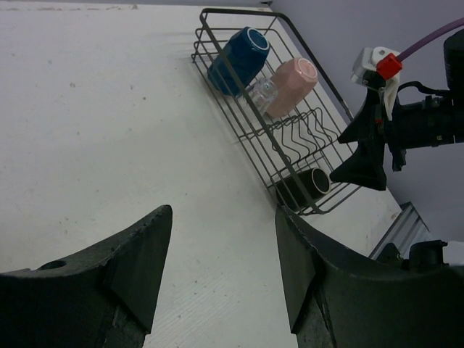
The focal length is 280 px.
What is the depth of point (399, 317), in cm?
4.5
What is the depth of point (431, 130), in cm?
32.2
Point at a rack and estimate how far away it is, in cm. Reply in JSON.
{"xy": [288, 145], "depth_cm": 63.4}
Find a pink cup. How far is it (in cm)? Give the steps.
Location: (295, 77)
Edges: (275, 73), (301, 99)
Size in pixels = sqrt((301 - 275)^2 + (99 - 73)^2) = 37 px
True size ≈ 7.3 cm
Distance = focal length * true size / size in pixels = 280 * 7.3 / 37 = 55.2 cm
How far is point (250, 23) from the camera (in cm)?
74.4
